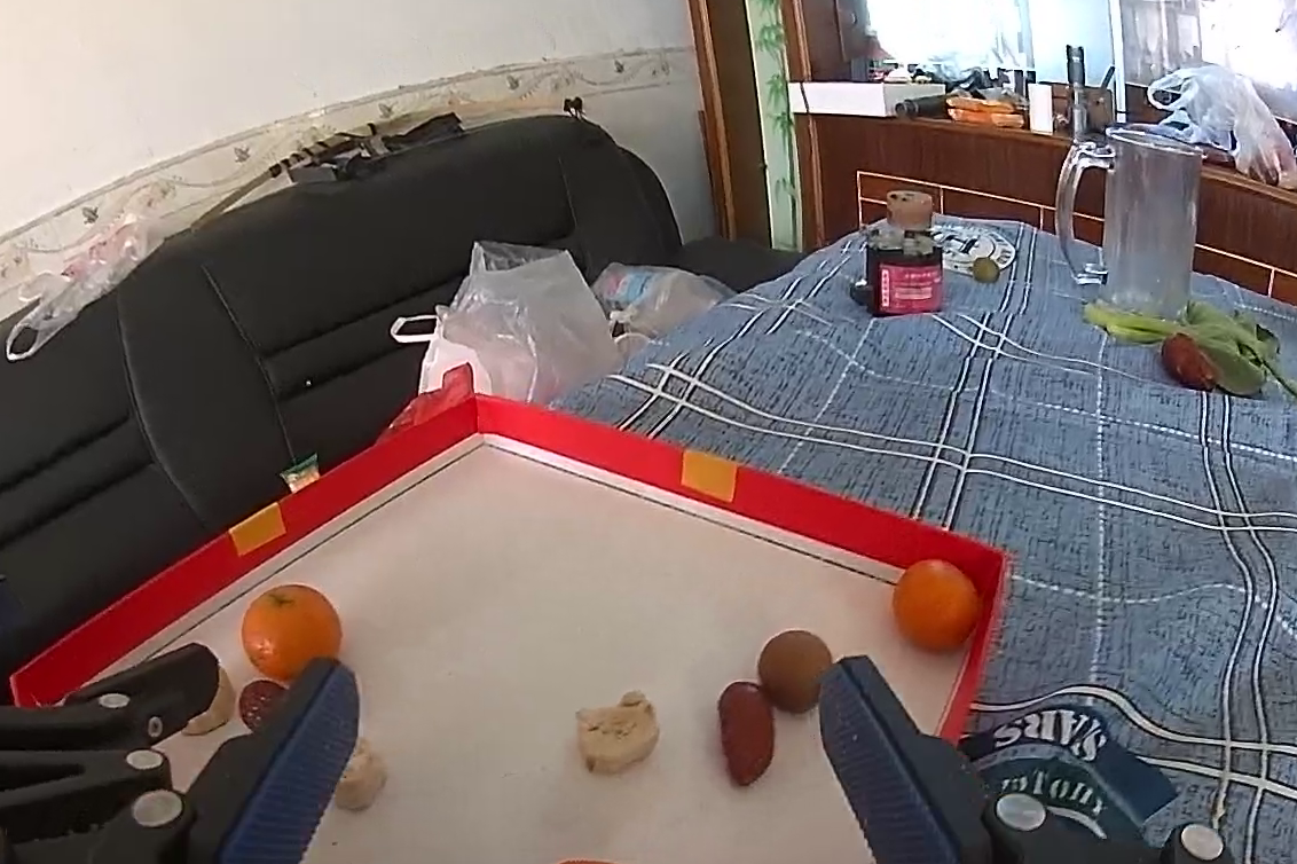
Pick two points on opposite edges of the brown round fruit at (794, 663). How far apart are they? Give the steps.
Actual size: about 2.4 cm
Endpoints: (774, 706), (809, 632)
Size in the image = sqrt((809 - 774)^2 + (706 - 632)^2) = 82 px
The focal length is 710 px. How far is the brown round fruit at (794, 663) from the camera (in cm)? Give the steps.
Depth = focal length * actual size / size in the image = 710 * 2.4 / 82 = 20.8 cm
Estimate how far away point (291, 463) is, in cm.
95.0
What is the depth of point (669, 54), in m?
1.481
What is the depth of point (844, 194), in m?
1.179
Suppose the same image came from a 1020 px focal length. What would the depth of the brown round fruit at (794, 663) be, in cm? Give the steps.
Depth = focal length * actual size / size in the image = 1020 * 2.4 / 82 = 29.9 cm
